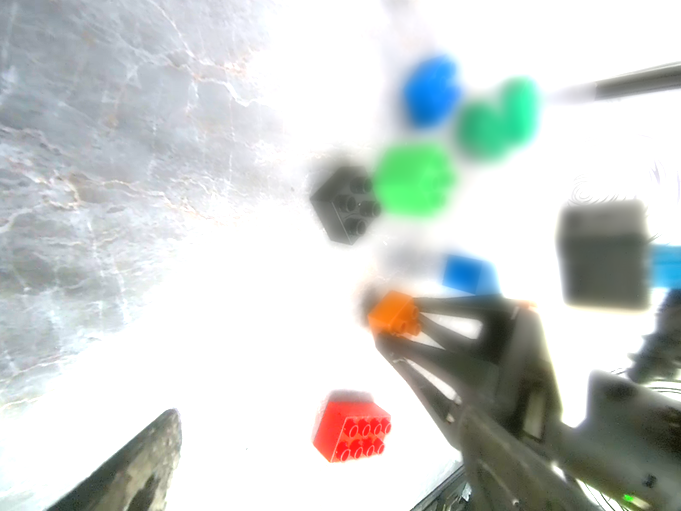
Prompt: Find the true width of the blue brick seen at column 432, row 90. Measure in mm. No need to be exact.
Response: 38 mm

